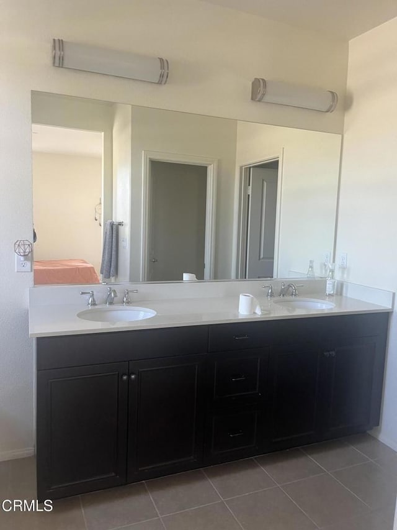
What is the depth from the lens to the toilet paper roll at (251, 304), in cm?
222.1
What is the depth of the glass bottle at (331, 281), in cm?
290.0
